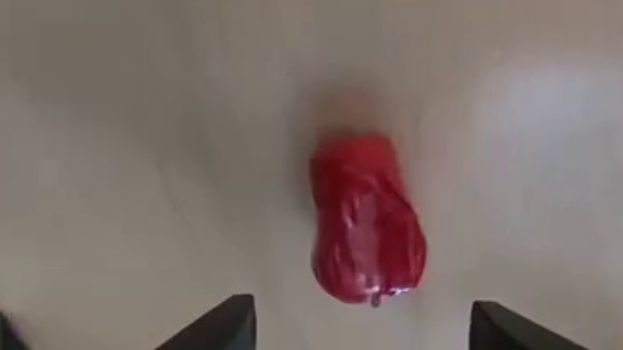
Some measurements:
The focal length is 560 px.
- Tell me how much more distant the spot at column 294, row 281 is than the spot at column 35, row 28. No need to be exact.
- 3 centimetres more distance.
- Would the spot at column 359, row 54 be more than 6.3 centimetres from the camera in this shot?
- Yes
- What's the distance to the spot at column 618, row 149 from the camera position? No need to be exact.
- It's roughly 12 centimetres from the lens.
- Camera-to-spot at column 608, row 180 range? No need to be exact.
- The depth is 13 centimetres.
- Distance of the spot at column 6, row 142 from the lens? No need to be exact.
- 13 centimetres or so.
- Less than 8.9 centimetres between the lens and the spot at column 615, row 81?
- No
